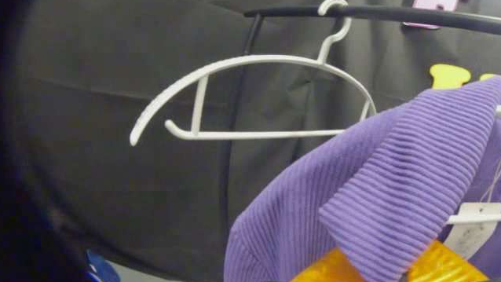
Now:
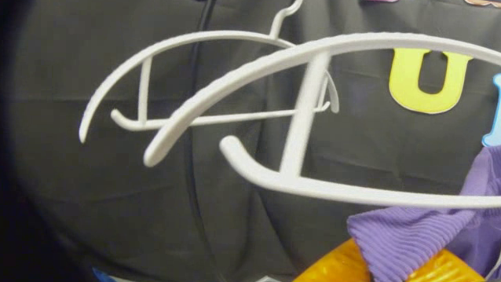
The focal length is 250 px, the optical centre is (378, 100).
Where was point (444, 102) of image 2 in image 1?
hidden
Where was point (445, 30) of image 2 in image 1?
[485, 59]
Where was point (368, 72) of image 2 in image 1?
[407, 98]
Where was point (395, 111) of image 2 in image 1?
hidden
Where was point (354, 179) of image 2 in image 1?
hidden
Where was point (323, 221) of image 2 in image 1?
hidden
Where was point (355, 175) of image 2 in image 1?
hidden
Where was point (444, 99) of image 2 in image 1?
hidden
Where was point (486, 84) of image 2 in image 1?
out of view
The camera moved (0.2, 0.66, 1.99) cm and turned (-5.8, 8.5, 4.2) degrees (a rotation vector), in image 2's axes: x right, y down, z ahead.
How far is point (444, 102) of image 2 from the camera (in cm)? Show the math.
Same point in image 1: hidden, so can't triangulate
Depth by eye ≈ 99.4 cm
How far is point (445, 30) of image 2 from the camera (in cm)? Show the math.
Same point in image 1: (485, 59)
Lens distortion: too large to triangulate
Depth by eye ≈ 105.8 cm
